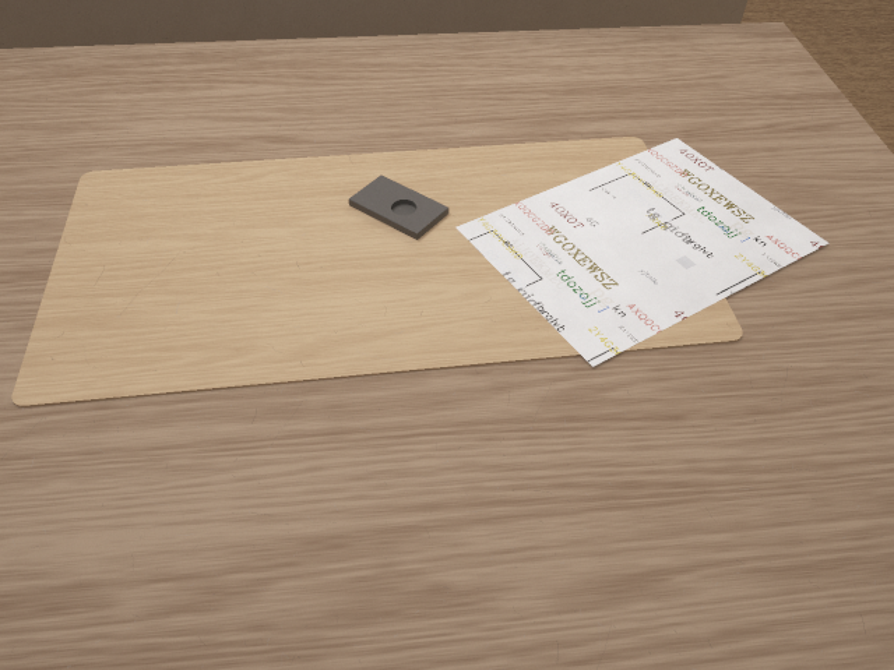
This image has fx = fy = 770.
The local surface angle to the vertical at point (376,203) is 89°.
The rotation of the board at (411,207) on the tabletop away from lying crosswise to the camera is 37°.
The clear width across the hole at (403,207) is 2.6 centimetres.
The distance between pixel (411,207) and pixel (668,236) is 25.5 centimetres.
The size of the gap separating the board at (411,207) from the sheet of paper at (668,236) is 1.8 centimetres.
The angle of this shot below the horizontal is 48°.
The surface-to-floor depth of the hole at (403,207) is 0.6 centimetres.
